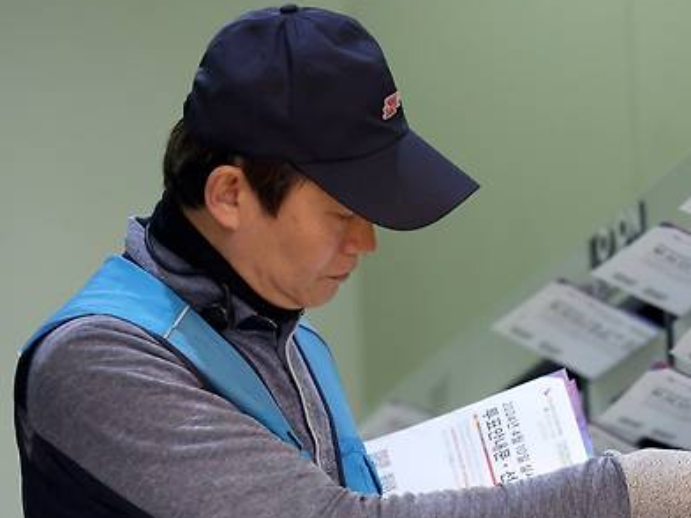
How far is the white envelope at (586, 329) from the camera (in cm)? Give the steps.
Opposite edges: (493, 327), (659, 335)
Physical size ≈ 19.8 cm
Size in the image = sqrt((659 - 493)^2 + (335 - 327)^2) = 166 px
Focal length ≈ 3570 px
Depth = focal length * physical size / size in the image = 3570 * 19.8 / 166 = 425.8 cm
